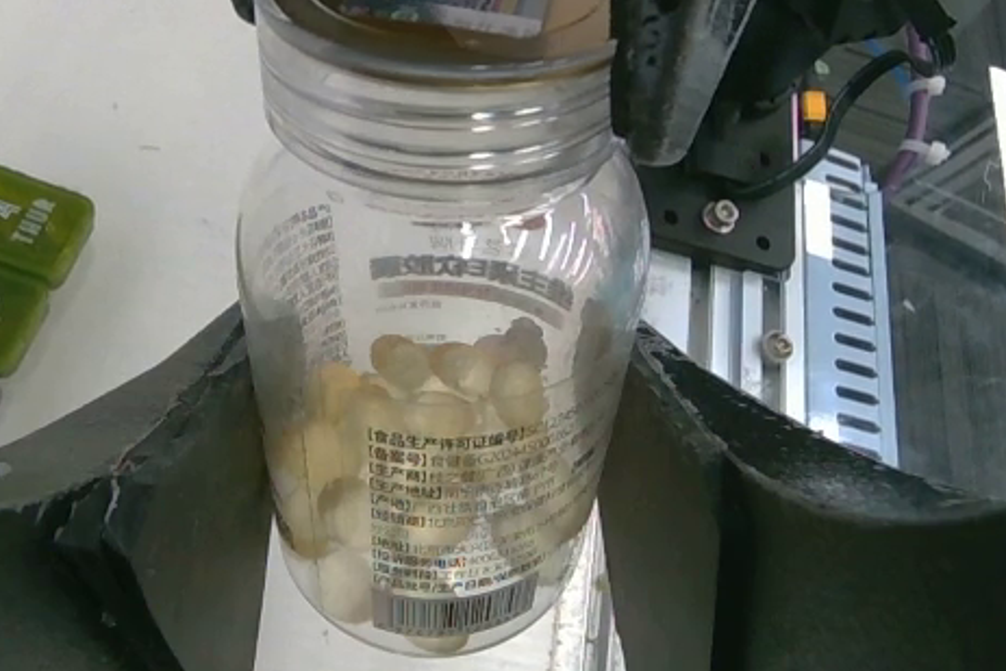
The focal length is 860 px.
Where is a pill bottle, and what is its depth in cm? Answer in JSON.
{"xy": [442, 235], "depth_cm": 8.3}
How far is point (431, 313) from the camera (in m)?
0.087
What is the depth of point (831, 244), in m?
0.352
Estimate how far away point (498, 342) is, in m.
0.089
